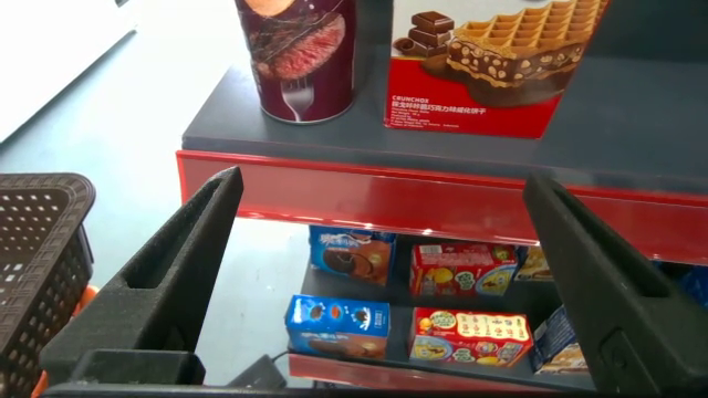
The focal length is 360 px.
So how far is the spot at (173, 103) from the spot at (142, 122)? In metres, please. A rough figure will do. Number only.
0.16
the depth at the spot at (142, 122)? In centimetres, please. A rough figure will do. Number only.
158
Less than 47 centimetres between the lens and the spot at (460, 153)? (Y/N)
Y
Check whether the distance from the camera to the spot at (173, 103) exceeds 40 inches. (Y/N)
Y
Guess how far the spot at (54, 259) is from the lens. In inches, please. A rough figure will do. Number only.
9
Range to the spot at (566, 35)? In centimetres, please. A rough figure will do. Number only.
17
